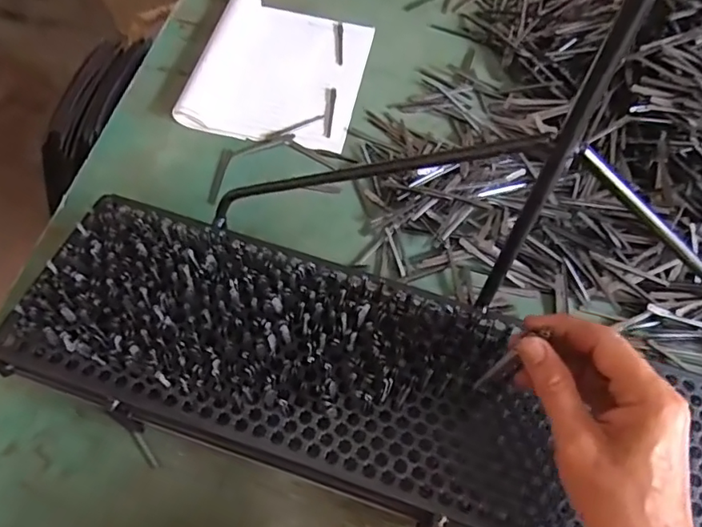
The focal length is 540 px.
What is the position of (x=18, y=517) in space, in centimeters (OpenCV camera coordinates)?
(-22.0, 16.9, 36.0)

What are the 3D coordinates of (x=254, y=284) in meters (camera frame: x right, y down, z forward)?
(-0.066, 0.014, 0.368)

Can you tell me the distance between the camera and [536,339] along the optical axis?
0.298 m

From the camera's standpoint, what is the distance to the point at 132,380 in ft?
1.127

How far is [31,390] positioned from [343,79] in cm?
42.0

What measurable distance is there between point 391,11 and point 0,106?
1232 millimetres

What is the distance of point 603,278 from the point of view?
0.472 m

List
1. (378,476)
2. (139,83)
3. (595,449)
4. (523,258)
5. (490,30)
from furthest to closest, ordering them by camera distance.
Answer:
(490,30)
(139,83)
(523,258)
(378,476)
(595,449)

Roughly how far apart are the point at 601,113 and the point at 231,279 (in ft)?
1.335

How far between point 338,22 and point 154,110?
9.34 inches

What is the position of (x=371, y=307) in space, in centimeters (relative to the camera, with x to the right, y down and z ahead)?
(1.4, 2.9, 36.7)

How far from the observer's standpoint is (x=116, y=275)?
36.8 cm

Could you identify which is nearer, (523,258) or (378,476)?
(378,476)

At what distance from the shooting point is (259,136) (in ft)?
1.792

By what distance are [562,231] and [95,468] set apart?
424 mm

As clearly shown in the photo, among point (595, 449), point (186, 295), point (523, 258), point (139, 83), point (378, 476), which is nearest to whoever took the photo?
point (595, 449)

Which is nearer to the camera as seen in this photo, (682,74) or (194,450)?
(194,450)

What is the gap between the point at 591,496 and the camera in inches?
10.22

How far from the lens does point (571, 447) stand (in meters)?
0.267

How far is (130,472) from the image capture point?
1.238 feet

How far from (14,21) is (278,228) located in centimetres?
147.6

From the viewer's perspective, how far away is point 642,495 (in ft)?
0.820

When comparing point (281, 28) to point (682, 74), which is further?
point (281, 28)
